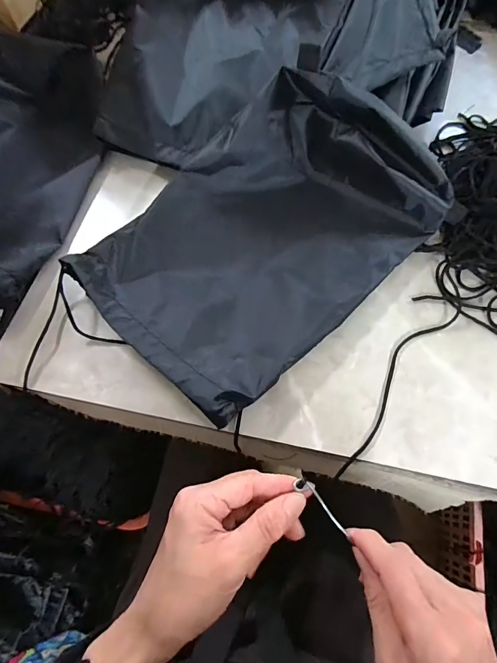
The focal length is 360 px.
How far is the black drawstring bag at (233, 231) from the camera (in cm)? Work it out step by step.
Opposite edges: (134, 350), (396, 114)
Physical size ≈ 39.2 cm
Apparent size = √((396 − 134)² + (350 − 114)²) = 353 px
Depth = focal length × physical size ÷ apparent size = 360 × 39.2 ÷ 353 = 40.0 cm
